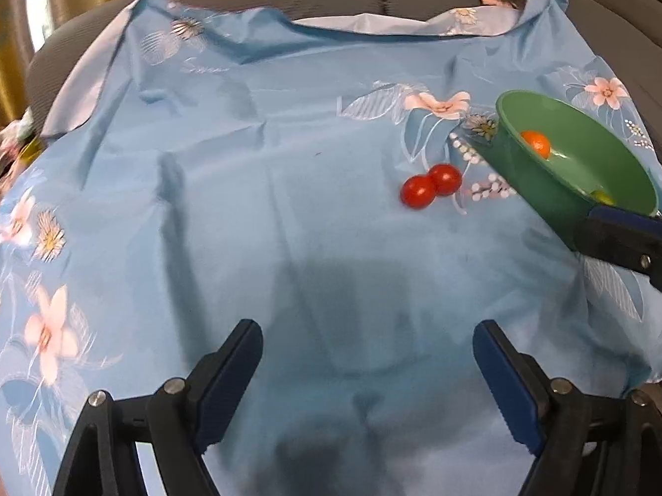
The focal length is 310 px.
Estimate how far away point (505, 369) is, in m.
0.081
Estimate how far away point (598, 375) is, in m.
0.176
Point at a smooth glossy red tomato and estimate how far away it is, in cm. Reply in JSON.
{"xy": [419, 191], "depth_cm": 25.1}
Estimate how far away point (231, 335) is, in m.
0.092
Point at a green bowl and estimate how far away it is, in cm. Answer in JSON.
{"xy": [587, 160], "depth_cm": 31.9}
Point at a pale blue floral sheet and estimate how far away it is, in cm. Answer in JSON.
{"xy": [231, 172], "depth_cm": 26.8}
